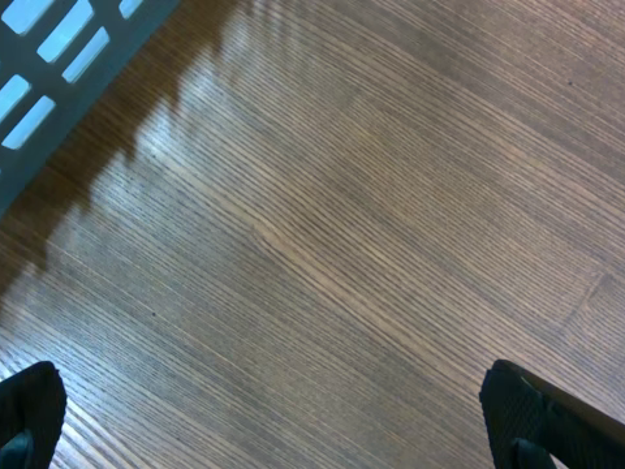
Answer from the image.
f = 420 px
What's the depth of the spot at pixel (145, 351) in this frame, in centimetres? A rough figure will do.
About 21 centimetres
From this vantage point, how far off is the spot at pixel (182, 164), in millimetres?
About 219 millimetres
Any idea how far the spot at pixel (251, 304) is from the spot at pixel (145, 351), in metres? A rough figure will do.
About 0.06 metres
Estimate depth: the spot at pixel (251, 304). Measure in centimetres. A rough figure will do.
About 22 centimetres
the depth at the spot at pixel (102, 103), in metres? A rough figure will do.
About 0.22 metres
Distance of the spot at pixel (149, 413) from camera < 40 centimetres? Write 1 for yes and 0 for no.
1
